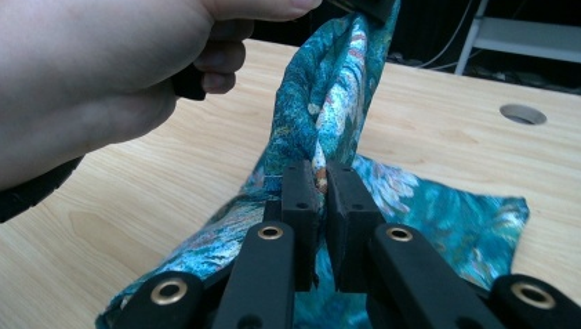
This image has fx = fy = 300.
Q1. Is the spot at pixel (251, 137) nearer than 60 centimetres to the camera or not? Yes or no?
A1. yes

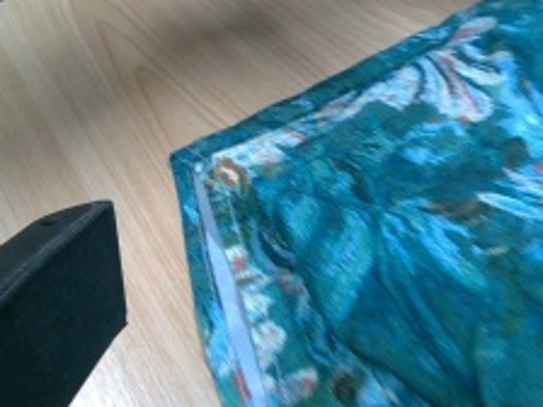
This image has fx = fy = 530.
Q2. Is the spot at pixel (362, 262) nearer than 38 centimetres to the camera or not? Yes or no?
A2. yes

